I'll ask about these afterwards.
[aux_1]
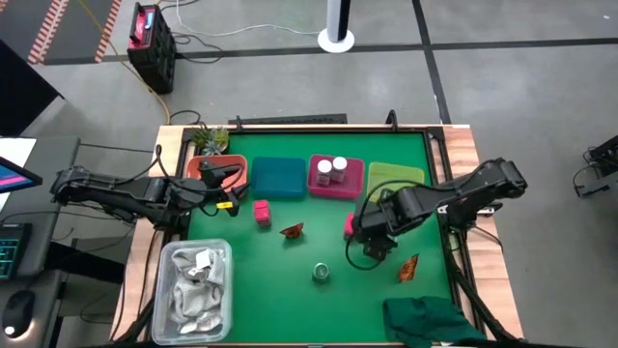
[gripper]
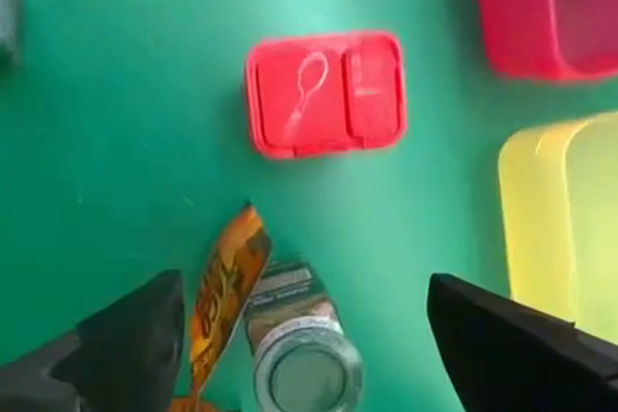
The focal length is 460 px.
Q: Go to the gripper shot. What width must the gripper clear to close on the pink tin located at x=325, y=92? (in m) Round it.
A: 0.07 m
